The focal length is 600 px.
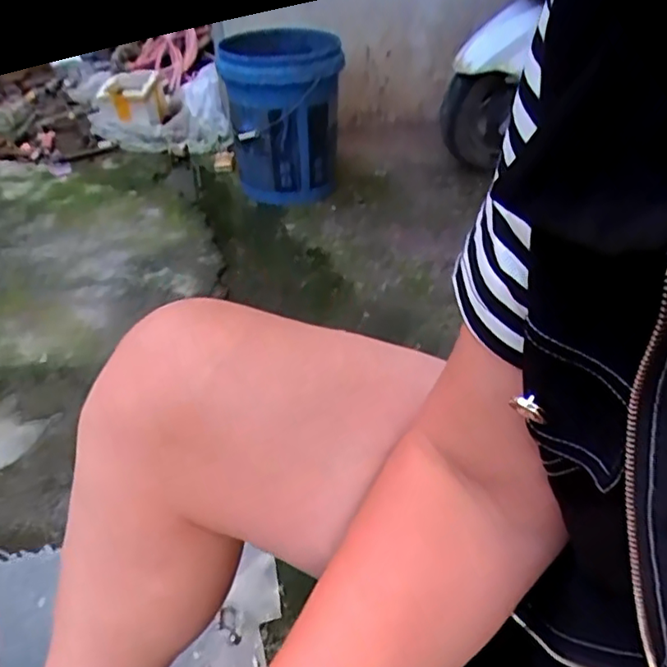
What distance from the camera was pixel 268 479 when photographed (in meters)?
0.35

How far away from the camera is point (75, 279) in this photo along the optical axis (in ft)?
4.23

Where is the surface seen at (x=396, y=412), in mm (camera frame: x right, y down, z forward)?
(39, 50, 377)

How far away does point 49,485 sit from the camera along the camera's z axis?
0.90 meters

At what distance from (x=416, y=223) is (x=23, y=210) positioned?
105.1 centimetres

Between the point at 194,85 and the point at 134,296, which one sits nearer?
the point at 134,296

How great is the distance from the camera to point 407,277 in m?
1.28

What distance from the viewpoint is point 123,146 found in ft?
6.54

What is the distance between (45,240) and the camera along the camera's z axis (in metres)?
1.46

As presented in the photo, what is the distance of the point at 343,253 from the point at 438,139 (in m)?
0.67

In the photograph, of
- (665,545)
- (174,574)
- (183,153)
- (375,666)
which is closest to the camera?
(665,545)

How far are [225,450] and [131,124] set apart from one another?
1.77 m

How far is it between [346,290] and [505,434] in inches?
38.61

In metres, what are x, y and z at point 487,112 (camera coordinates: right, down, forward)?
(0.403, -0.580, 1.571)

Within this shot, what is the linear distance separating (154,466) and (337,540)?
0.12 metres

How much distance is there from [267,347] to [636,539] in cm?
23.2

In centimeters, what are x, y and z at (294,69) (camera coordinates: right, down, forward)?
(-8.8, -59.3, 134.8)

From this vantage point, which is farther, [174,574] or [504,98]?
[504,98]

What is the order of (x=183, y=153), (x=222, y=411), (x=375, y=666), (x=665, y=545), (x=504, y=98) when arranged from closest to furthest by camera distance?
(x=665, y=545) < (x=375, y=666) < (x=222, y=411) < (x=504, y=98) < (x=183, y=153)

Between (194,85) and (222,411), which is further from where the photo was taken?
(194,85)

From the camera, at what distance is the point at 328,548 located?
0.37 meters

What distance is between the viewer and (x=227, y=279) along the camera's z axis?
1.32 m

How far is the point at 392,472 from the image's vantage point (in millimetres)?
349
